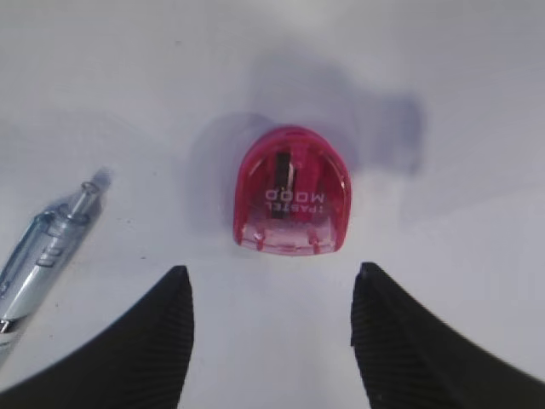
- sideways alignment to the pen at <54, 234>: 6.8 centimeters to the left
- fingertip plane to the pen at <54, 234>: 1.8 centimeters
